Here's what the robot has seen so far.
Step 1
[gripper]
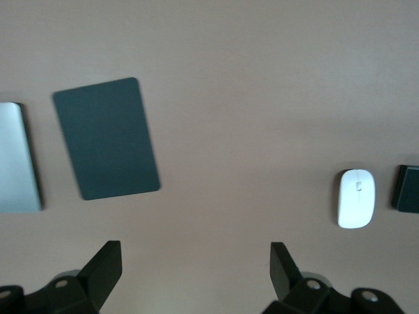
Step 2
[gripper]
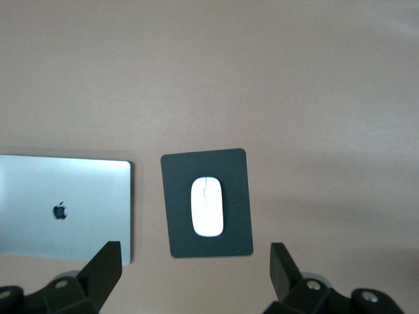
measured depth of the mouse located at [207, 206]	46.7 cm.
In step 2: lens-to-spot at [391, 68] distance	43.6 cm.
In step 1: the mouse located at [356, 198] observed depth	43.7 cm.
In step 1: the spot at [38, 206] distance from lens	49.1 cm.
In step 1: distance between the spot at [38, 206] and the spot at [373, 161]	63.2 cm.
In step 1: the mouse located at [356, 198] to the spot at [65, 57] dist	55.7 cm.
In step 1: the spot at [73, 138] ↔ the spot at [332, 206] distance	49.3 cm.
